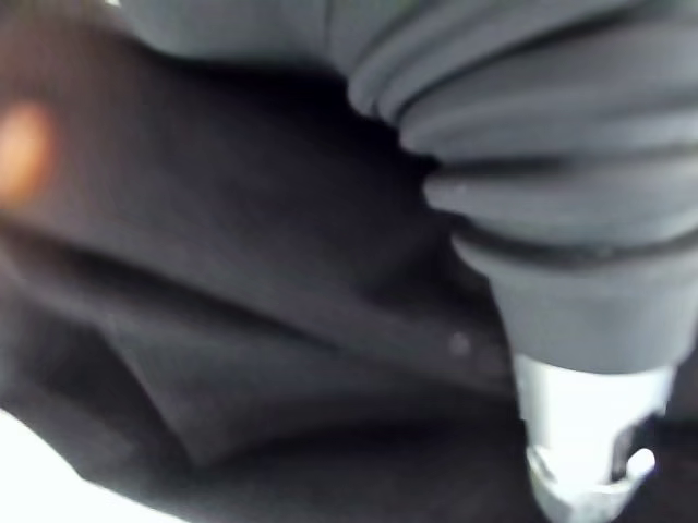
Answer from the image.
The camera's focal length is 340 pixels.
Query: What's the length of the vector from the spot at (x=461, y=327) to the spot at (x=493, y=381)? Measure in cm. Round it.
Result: Around 2 centimeters, point to point.
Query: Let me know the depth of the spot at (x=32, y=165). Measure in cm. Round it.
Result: About 10 centimeters from the camera.
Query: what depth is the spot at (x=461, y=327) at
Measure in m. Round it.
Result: About 0.09 meters from the camera.
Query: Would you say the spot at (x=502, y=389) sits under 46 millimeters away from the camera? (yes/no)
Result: No.
